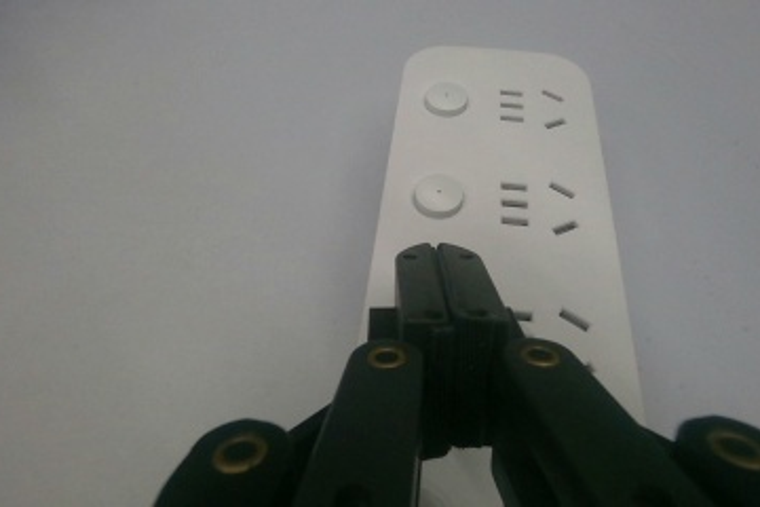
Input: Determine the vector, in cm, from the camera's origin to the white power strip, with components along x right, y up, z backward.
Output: [3.4, 2.0, -13.7]
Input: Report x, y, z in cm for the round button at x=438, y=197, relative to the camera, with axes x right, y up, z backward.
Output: [1.6, 1.6, -13.2]
